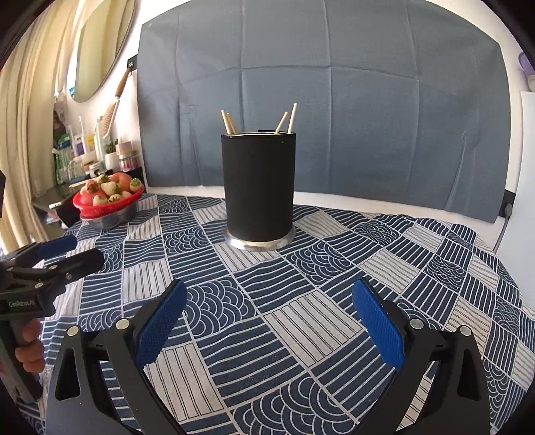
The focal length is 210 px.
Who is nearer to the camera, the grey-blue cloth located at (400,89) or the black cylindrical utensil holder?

black cylindrical utensil holder

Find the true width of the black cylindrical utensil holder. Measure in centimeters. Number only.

9.6

